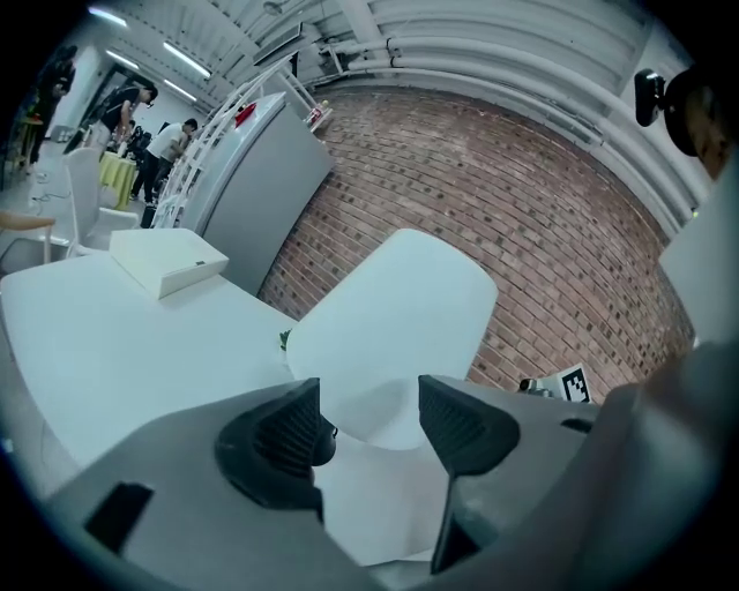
1. Can you tell how far the shade @ (393,329) is from the camera? Answer in a sentence.
It's 13.7 centimetres away.
2. Does the point at (234,389) lie beyond 43 centimetres of the camera? Answer yes or no.
no
3. From the camera, how far is the point at (256,263)? Tell me briefly.
Roughly 100.2 centimetres.
4. From the camera, how far is the point at (320,277)? Answer in a sentence.
The depth is 103.3 centimetres.
5. Along the viewing direction, how far away is the point at (364,178)? Tell me briefly.
98.8 centimetres or so.
